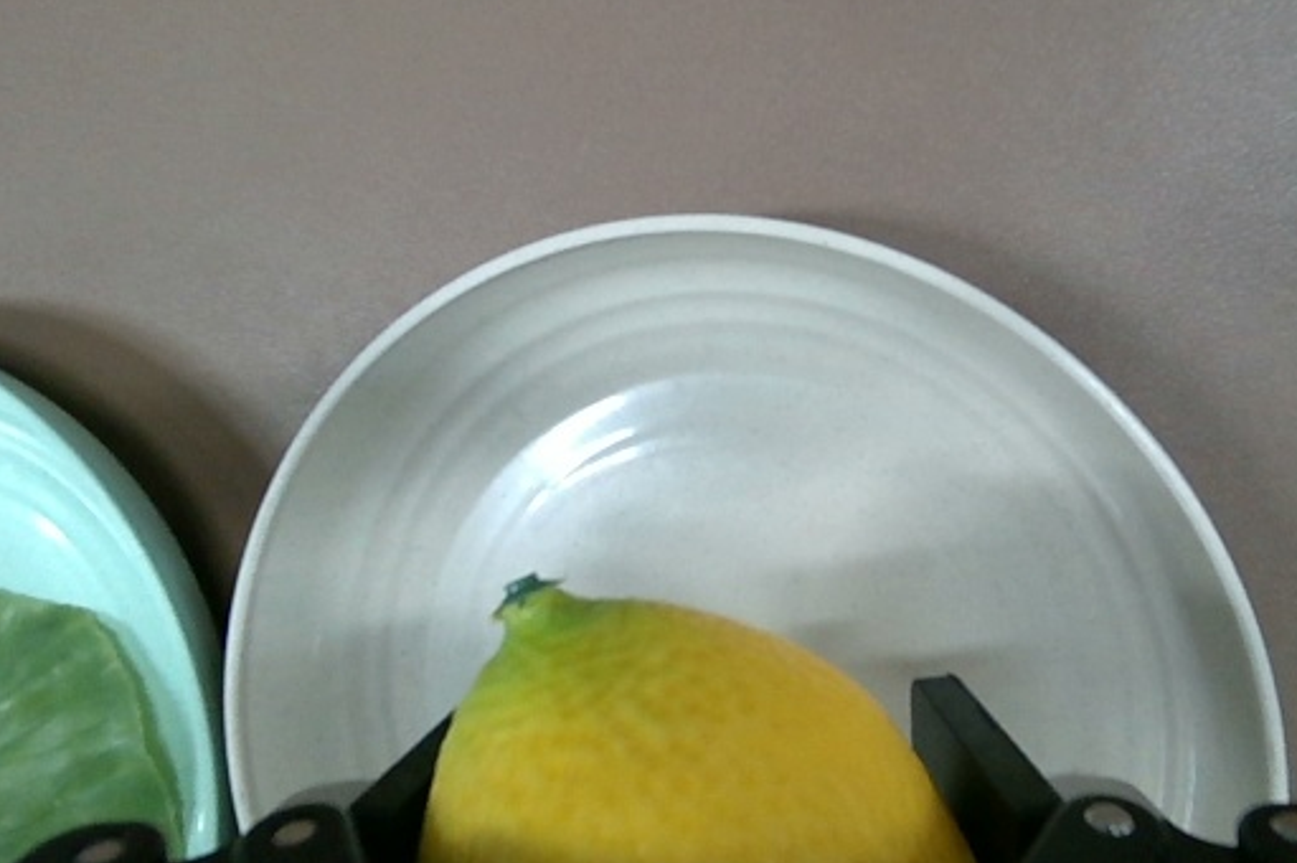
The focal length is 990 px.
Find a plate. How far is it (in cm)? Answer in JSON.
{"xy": [777, 425], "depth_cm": 20.3}
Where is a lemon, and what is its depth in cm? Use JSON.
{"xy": [661, 777], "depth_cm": 11.2}
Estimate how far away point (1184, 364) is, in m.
0.192
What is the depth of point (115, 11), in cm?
23.8
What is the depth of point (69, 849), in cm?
10.4
